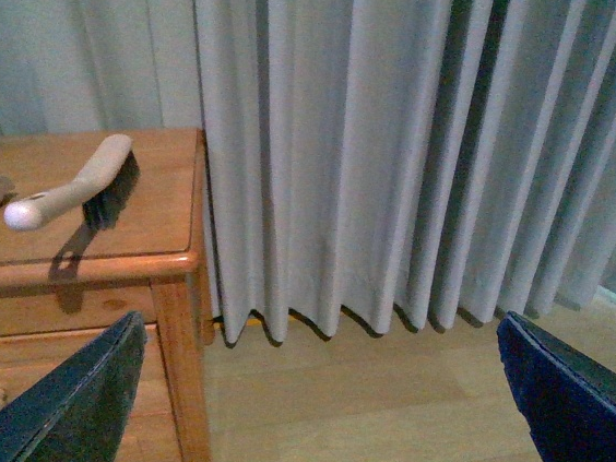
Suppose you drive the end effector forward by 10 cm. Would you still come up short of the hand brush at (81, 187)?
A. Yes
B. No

A

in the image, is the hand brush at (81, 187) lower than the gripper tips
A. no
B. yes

A

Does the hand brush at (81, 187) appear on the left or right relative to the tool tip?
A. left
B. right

A

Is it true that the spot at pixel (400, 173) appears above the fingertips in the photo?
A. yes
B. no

A

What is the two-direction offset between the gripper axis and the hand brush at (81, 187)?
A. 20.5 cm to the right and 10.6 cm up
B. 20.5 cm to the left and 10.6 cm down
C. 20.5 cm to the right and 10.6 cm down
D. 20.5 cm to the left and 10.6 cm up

B

